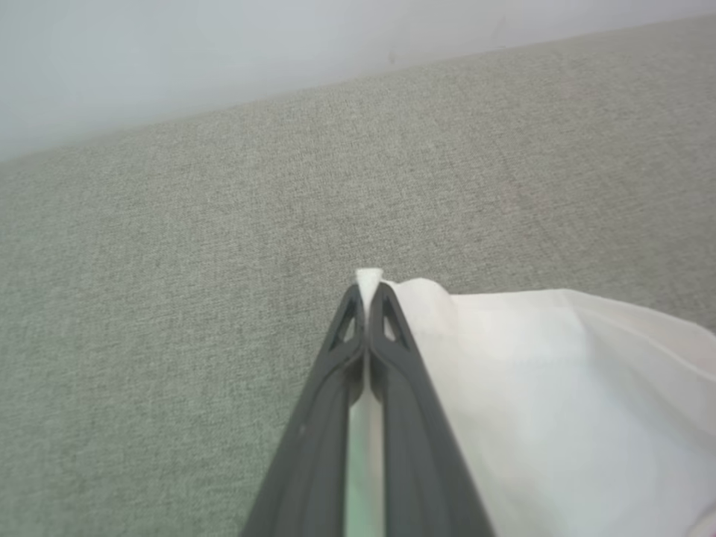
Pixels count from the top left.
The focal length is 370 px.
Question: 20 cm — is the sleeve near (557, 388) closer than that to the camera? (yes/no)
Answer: Yes.

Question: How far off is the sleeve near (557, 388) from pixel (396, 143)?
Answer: 12.3 cm.

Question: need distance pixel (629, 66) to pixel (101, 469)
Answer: 30.3 cm.

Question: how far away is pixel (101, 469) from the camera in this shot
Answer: 10.8 cm.

